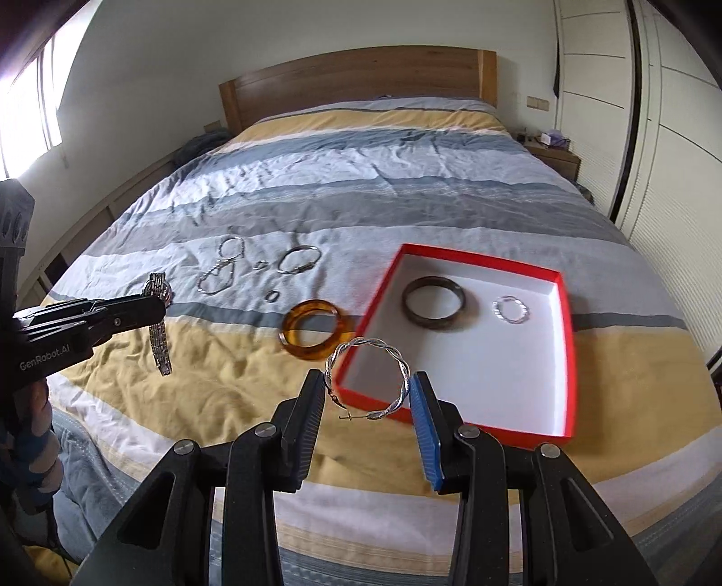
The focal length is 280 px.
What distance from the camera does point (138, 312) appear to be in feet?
0.429

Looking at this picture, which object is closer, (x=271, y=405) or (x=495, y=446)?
(x=495, y=446)

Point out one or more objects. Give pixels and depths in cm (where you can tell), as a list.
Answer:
- headboard (357,77): 128.4 cm
- dark bangle (433,304)
- red box (570,356): 20.7 cm
- twisted silver hoop (367,381)
- small twisted ring (510,310)
- amber bangle (312,330)

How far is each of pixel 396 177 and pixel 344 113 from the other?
927mm

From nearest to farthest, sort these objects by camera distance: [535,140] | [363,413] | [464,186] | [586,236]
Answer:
[363,413]
[586,236]
[464,186]
[535,140]

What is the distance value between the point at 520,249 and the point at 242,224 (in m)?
0.506

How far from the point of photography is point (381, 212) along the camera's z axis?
467 mm

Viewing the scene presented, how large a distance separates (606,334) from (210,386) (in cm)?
45.7

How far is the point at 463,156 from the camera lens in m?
0.731

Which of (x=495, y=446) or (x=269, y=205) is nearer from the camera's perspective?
(x=495, y=446)

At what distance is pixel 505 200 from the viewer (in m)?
0.484

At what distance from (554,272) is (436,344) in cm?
17.3

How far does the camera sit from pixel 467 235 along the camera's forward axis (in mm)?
393

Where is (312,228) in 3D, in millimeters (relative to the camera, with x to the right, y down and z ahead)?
(-94, -134, 458)

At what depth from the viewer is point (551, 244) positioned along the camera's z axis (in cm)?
36.3

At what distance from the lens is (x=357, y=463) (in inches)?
7.89

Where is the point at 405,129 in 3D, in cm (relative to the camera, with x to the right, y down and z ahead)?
(16.6, -76.8, 102.0)

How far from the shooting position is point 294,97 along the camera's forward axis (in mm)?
1395
